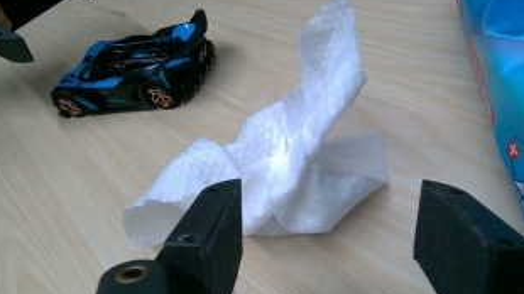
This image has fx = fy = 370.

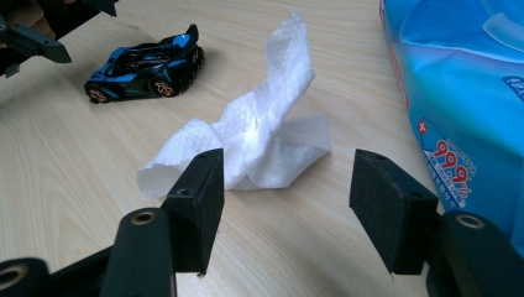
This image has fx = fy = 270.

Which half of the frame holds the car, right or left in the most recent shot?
Left.

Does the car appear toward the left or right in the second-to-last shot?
Left.

